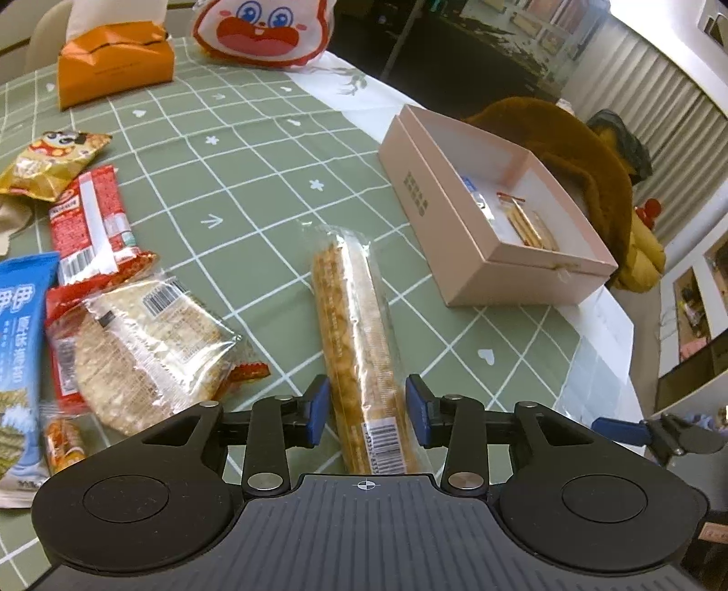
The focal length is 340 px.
Tell me which of the cartoon rabbit bag at (263,28) and point (611,101) is more distant from the lens.
1. the cartoon rabbit bag at (263,28) 2. point (611,101)
Answer:
2
How much farther than point (540,515) is point (610,72) from the camera?
1. 2.484 m 2. 1.156 m
Answer:
1
Could you check which is nearer to the camera, point (294,317) or point (194,364)?
1. point (194,364) 2. point (294,317)
Answer:
1
Depth of point (152,159) from the viewer?
1. 0.230 m 2. 1.842 m 3. 0.920 m 4. 0.460 m
Answer:
1
